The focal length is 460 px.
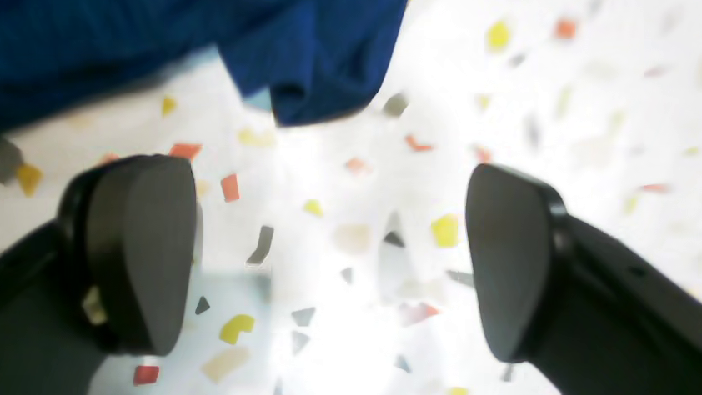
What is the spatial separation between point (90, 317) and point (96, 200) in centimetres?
2.1

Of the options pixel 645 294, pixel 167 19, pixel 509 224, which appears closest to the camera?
pixel 645 294

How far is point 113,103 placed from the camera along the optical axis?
14.8cm

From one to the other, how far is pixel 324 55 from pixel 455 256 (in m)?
0.085

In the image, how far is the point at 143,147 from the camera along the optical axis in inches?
5.92

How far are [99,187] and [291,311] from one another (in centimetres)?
9.9

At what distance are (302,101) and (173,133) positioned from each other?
0.044 meters

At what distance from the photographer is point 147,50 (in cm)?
14.5

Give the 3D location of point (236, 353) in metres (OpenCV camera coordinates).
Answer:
(-0.041, 0.056, 0.159)

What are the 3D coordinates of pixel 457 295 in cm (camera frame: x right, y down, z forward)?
(4.0, 3.7, 17.3)

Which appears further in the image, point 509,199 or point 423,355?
point 423,355

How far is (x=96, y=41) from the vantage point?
0.139 meters

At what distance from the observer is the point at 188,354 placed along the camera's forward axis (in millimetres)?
155

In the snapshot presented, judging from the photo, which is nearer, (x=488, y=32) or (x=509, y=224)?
(x=509, y=224)

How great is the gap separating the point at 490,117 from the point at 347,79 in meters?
0.055

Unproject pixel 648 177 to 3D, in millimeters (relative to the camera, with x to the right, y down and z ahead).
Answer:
(115, -7, 184)

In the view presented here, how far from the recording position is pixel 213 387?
0.516ft

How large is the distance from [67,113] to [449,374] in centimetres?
16.4

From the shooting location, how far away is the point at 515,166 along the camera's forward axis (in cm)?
17.4

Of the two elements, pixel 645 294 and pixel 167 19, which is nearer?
pixel 645 294

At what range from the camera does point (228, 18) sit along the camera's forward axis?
0.149 m

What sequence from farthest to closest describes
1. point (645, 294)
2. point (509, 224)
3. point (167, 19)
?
point (167, 19), point (509, 224), point (645, 294)

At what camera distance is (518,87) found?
0.568 ft
